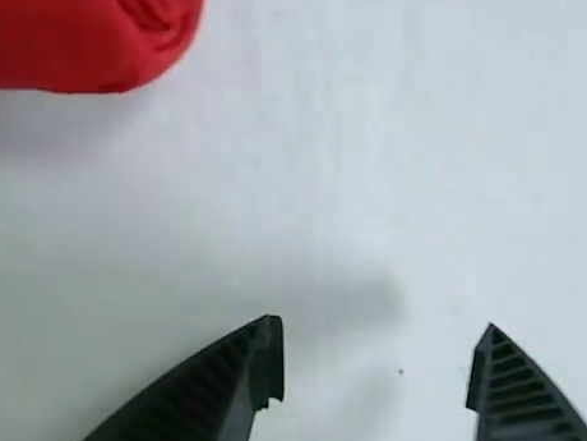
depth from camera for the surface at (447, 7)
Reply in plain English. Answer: From the lens, the surface at (447, 7) is about 6in away.
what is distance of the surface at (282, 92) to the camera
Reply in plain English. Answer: The camera sees the surface at (282, 92) at a depth of 5in.
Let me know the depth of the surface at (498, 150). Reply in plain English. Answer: From where the picture was taken, the surface at (498, 150) is about 6in away.
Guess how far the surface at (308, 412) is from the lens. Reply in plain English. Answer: The camera sees the surface at (308, 412) at a depth of 5in.
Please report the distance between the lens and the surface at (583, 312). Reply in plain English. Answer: The photo places the surface at (583, 312) at a depth of 6in.
